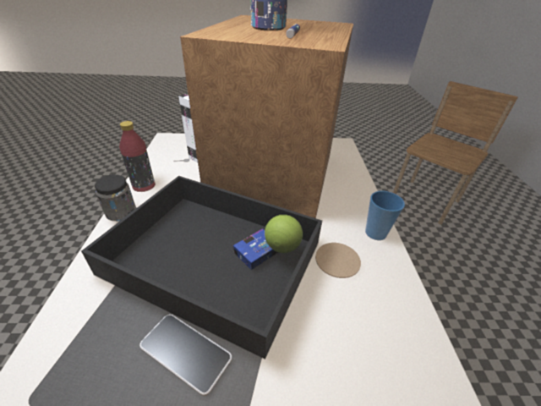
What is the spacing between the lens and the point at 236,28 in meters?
0.692

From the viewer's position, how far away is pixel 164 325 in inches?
21.18

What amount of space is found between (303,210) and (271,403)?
44.1 centimetres

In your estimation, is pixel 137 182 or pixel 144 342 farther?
pixel 137 182

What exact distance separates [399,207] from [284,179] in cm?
28.0

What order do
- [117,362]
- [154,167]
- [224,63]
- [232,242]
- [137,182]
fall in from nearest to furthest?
[117,362], [224,63], [232,242], [137,182], [154,167]

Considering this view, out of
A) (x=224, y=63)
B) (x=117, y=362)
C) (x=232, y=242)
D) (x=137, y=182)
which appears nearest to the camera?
(x=117, y=362)

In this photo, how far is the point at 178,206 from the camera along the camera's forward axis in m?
0.806

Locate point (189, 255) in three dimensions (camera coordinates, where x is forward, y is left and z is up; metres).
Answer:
(0.675, 0.183, -0.118)

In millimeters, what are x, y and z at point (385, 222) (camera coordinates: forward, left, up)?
(688, -267, -44)

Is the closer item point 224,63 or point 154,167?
point 224,63

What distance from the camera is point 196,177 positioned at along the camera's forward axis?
926 mm

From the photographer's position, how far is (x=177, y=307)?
1.759 ft

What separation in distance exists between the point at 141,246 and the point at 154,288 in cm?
18.8

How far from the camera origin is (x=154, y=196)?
721 mm

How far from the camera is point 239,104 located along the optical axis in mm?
647

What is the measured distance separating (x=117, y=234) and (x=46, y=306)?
0.177 m

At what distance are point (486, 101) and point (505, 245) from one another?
0.985 metres

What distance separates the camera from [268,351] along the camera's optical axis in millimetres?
510

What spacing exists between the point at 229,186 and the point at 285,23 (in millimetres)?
412

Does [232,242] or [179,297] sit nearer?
[179,297]

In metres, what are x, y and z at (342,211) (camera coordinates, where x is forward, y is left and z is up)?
(0.819, -0.199, -0.024)

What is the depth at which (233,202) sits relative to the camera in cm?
75.4
